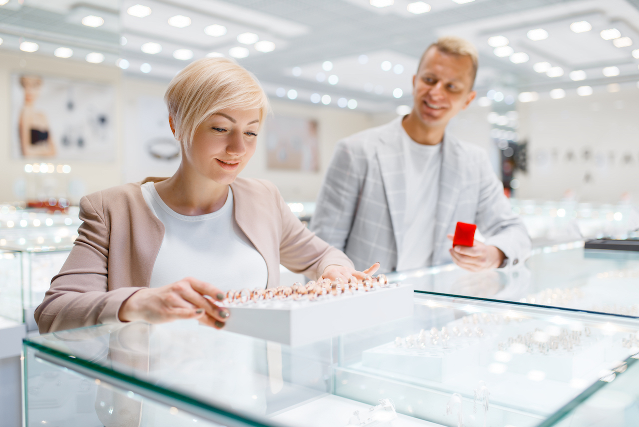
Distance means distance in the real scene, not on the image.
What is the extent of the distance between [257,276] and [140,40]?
6.83 metres

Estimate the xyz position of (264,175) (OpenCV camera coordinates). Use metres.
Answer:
(-1.34, -0.93, 12.41)

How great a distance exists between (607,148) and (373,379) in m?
9.91

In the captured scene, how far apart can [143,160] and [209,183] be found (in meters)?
9.32

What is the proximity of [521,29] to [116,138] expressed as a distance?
5.01 meters

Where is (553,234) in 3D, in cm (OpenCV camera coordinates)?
(137, 12, 298)

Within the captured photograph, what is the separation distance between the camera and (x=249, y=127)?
3.75 ft

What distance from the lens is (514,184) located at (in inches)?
396

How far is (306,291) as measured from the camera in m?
0.86

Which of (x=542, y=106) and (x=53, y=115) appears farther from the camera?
(x=542, y=106)

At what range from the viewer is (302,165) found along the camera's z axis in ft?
43.2

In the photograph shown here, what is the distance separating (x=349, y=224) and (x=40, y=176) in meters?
4.15

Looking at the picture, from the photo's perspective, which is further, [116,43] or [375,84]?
[375,84]

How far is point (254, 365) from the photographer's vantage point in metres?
0.76

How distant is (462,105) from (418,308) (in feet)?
3.87

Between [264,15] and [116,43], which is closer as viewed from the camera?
[116,43]

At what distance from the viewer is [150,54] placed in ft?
25.8

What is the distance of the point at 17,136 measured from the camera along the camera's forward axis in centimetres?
475

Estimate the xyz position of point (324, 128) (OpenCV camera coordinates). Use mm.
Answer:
(138, -2246, 13461)

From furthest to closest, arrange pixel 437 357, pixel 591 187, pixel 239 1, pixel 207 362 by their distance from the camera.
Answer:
pixel 591 187 > pixel 239 1 > pixel 437 357 > pixel 207 362

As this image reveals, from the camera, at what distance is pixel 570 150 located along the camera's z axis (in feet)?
31.9

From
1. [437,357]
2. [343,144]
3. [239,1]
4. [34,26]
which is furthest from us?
[239,1]

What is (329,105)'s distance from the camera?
12695mm
